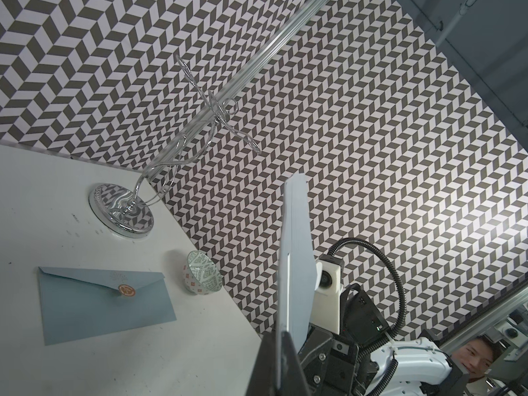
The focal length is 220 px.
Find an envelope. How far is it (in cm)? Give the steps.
Location: (94, 302)
Edges: (41, 306), (164, 283)
Span in pixels = √((164 − 41)² + (306 − 283)²) = 125 px
Real span ≈ 21.6 cm
Distance = focal length × real span ÷ span in pixels = 220 × 21.6 ÷ 125 = 38.0 cm
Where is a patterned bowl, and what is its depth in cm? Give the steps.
Location: (204, 283)
Edges: (194, 250), (207, 294)
Span in pixels = √((207 − 194)² + (294 − 250)²) = 46 px
Real span ≈ 11.7 cm
Distance = focal length × real span ÷ span in pixels = 220 × 11.7 ÷ 46 = 56.0 cm
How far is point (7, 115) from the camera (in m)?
0.389
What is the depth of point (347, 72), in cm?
71.1
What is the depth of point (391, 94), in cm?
69.2
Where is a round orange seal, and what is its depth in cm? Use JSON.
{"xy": [128, 291], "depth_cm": 41.9}
